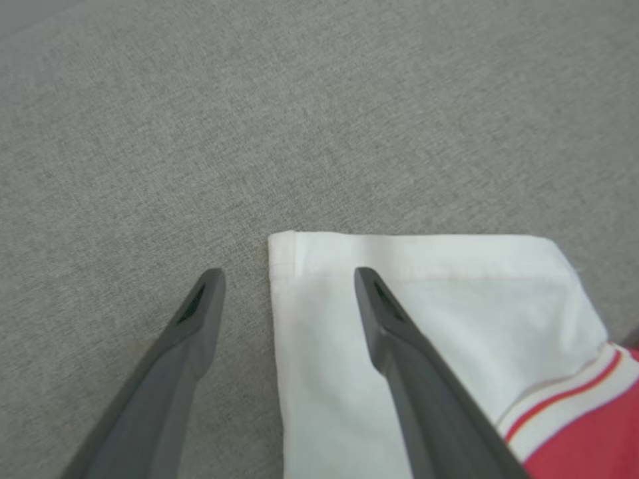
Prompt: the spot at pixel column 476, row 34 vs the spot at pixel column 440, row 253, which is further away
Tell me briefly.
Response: The spot at pixel column 476, row 34 sits farther back.

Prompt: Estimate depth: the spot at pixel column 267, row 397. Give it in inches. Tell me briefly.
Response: Approximately 4.7 in.

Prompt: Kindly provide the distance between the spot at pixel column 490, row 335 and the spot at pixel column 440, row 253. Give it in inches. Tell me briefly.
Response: Somewhere around 1.5 in.

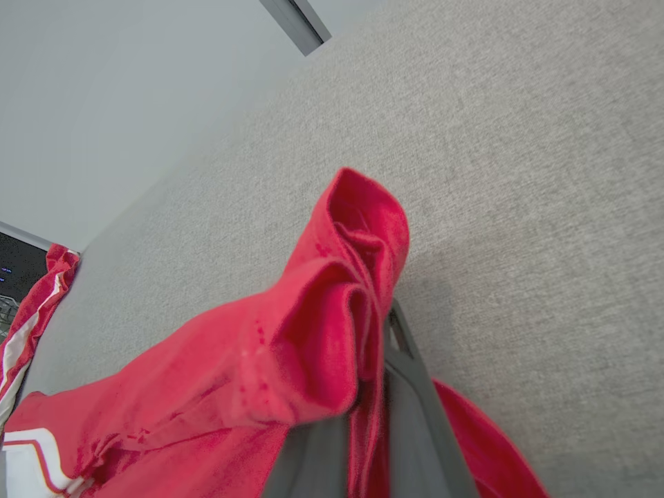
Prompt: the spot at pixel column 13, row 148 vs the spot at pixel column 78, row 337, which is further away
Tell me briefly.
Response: The spot at pixel column 13, row 148 sits farther back.

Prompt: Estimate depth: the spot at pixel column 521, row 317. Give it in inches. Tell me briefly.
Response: Approximately 4.1 in.

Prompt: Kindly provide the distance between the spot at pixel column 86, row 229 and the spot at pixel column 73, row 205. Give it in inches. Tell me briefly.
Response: Somewhere around 3.8 in.

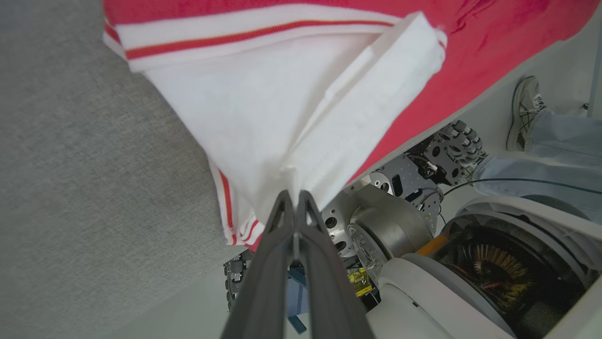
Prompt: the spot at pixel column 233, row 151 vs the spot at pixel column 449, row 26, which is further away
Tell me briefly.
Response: The spot at pixel column 449, row 26 sits farther back.

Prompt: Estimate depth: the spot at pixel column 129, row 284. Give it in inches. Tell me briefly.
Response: Approximately 6.7 in.

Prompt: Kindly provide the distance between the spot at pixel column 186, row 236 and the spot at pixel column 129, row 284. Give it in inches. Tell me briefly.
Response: Somewhere around 2.3 in.

